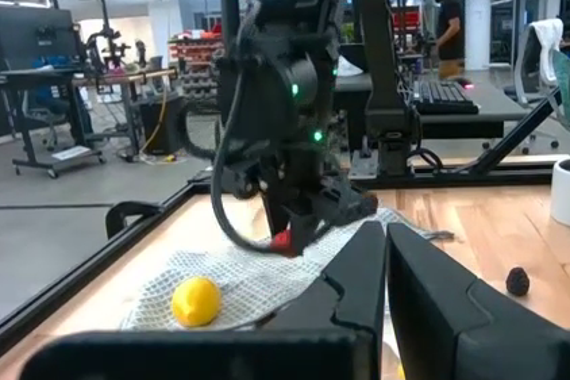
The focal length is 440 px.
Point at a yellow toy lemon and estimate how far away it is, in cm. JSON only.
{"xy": [197, 292], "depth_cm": 40.5}
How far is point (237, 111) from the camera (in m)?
0.33
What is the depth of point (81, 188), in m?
3.34
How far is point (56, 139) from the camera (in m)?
4.07
